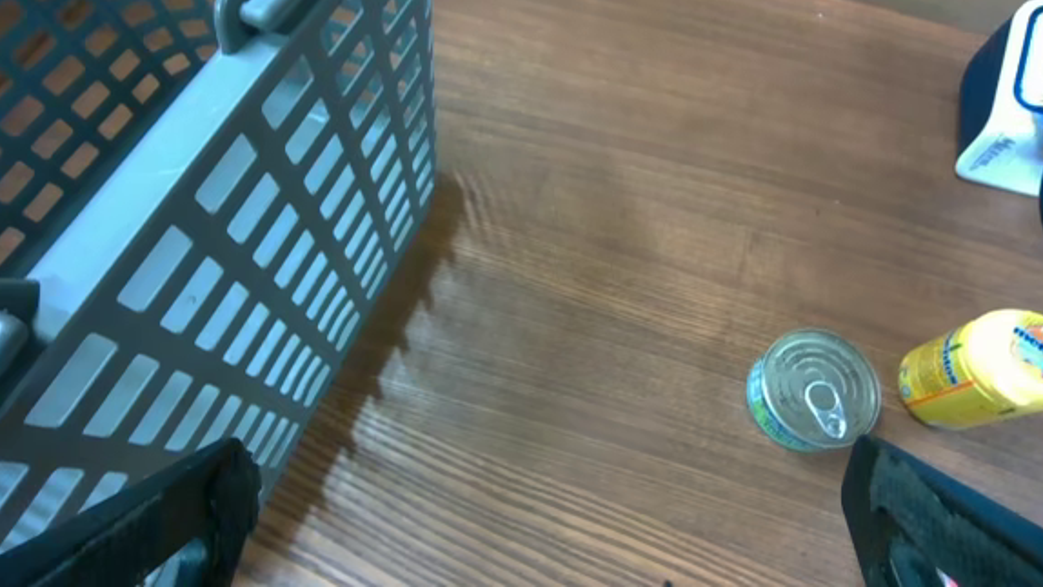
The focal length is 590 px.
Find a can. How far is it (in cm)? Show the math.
Position in the image: (811, 389)
Edges: (771, 436), (856, 351)
Apparent size = sqrt((856 - 771)**2 + (436 - 351)**2) = 120 px
True size ~ 7.8 cm
Distance = focal length * true size / apparent size = 590 * 7.8 / 120 = 38.4 cm
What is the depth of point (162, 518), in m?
0.07
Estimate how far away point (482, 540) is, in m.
0.36
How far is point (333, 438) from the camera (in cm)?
38.2
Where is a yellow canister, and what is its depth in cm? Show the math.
Position in the image: (996, 371)
Edges: (979, 318), (1001, 419)
Apparent size = sqrt((1001 - 979)**2 + (419 - 318)**2) = 103 px
True size ~ 5.9 cm
Distance = focal length * true size / apparent size = 590 * 5.9 / 103 = 33.8 cm
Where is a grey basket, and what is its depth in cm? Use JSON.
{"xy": [209, 249], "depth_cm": 19.2}
